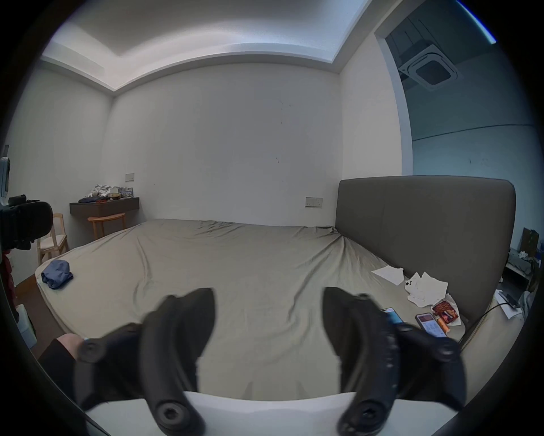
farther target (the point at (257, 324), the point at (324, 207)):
The point at (324, 207).
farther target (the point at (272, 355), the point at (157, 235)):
The point at (157, 235).
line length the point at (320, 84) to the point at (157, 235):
7.2 ft.
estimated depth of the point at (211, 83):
4.3 ft.
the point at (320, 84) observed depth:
4.4 ft.
